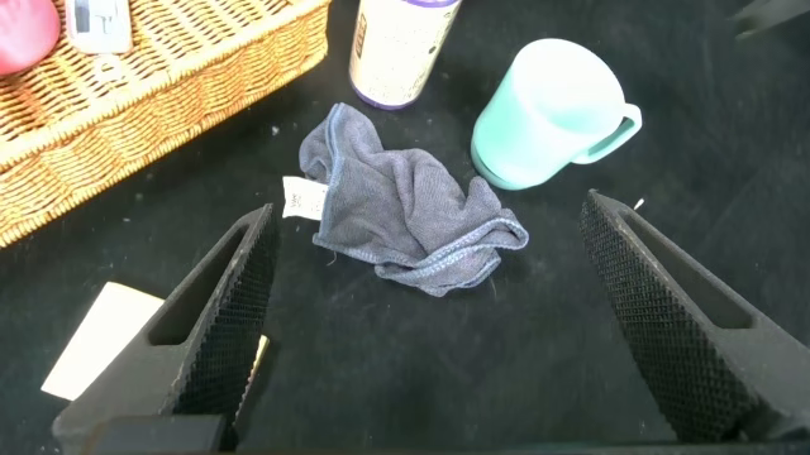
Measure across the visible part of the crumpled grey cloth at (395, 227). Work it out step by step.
Physical size ≈ 8.5 cm
Opposite edges: (373, 267), (434, 157)
Size in pixels = sqrt((434 - 373)^2 + (267 - 157)^2) = 126 px
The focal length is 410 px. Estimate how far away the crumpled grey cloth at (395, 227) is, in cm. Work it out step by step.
Distance from the camera = focal length * physical size / size in pixels = 410 * 8.5 / 126 = 27.7 cm
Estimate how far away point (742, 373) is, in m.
0.066
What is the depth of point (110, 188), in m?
0.267
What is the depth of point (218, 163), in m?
0.289
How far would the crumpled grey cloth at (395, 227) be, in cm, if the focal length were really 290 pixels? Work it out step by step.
Distance from the camera = focal length * physical size / size in pixels = 290 * 8.5 / 126 = 19.6 cm
